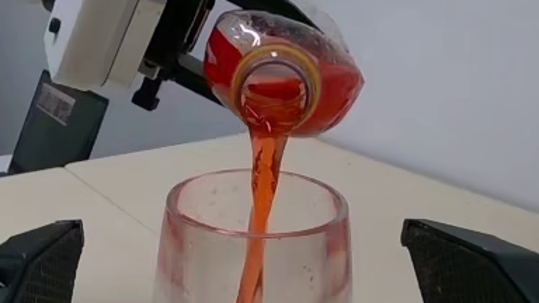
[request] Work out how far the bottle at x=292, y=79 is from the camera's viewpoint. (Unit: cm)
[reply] 19.0 cm.
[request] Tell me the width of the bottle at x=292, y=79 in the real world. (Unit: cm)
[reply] 5.9 cm.
